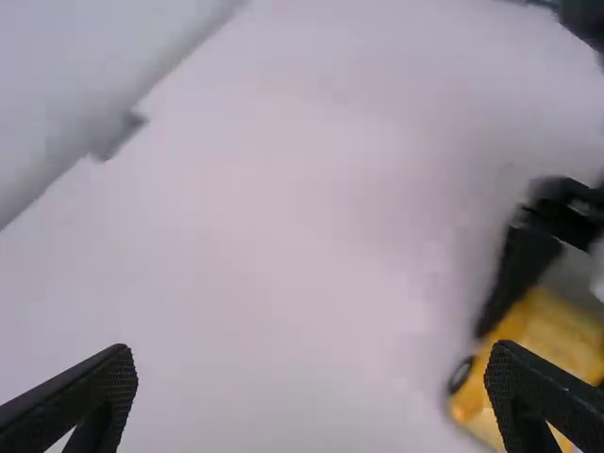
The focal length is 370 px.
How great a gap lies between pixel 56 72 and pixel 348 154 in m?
0.277

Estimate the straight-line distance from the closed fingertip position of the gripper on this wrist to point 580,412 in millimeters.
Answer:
56

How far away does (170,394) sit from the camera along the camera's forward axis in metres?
0.248

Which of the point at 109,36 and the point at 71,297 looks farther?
the point at 109,36

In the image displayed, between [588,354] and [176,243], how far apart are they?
0.286 meters

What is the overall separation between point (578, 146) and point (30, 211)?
484 mm

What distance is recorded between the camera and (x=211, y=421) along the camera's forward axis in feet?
0.777

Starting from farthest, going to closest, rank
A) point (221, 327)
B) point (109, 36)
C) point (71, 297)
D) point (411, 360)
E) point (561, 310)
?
1. point (109, 36)
2. point (71, 297)
3. point (221, 327)
4. point (411, 360)
5. point (561, 310)

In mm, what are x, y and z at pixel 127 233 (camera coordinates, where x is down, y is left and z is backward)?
(3, 156, -313)

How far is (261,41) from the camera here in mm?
412

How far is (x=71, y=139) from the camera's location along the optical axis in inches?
14.65

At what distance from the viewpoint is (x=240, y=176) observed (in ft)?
1.071

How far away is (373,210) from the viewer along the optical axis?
0.294 metres

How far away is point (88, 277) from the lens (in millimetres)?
298

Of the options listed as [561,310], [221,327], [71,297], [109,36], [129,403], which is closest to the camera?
[129,403]

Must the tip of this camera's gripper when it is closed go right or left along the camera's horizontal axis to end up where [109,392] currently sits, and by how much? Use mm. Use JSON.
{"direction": "left", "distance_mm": 46}

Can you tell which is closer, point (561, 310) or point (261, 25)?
point (561, 310)

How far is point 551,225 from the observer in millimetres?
189

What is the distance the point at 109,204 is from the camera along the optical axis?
0.331 metres

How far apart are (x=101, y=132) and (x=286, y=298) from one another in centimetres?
28.5

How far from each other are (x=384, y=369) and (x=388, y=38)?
33.0 centimetres

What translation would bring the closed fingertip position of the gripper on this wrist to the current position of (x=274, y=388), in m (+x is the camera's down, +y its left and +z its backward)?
(0.070, 0.024, -0.147)

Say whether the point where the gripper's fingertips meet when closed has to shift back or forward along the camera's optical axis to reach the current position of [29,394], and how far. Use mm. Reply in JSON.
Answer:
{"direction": "back", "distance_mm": 29}

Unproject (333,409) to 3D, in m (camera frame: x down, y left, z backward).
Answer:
(0.113, -0.015, -0.231)

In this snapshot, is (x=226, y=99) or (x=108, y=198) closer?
(x=108, y=198)

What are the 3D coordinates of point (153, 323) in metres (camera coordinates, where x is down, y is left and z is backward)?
(0.069, 0.117, -0.273)

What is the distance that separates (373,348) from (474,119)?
0.219 metres
